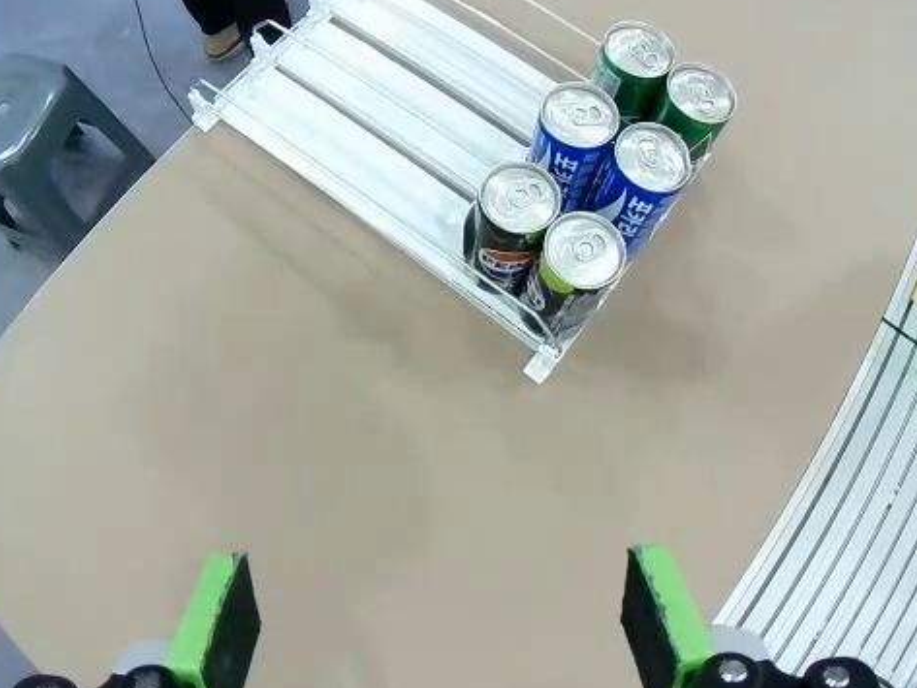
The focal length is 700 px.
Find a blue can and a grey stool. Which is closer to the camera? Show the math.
Blue can: at (578, 119), depth: about 42.6 cm
Grey stool: at (26, 107), depth: about 111.3 cm
Depths: 42.6 < 111.3
Answer: blue can
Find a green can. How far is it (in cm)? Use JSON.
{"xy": [638, 55], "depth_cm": 44.2}
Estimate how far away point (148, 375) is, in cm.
51.5
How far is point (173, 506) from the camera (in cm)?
48.9
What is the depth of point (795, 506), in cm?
63.2
